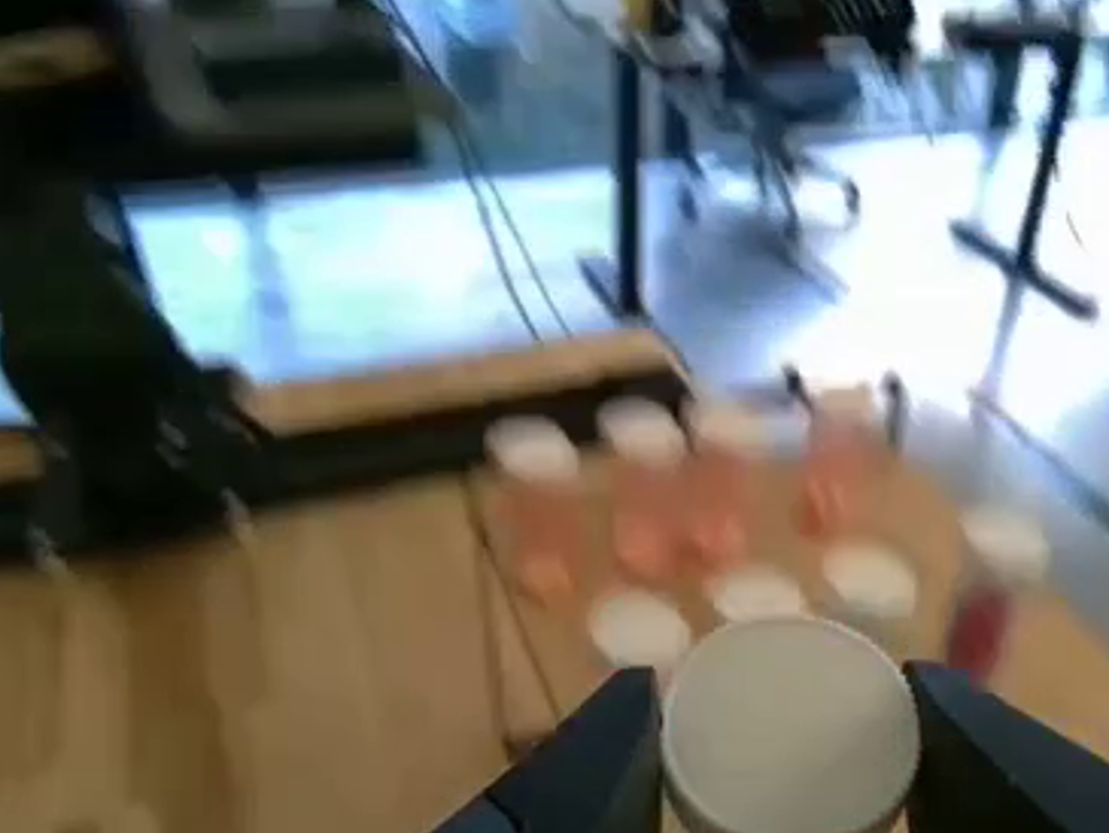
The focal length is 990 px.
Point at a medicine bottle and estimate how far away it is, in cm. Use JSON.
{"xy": [788, 761], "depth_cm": 9.0}
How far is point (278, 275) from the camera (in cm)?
292.7
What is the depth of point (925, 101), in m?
3.85
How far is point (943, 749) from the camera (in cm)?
8.8
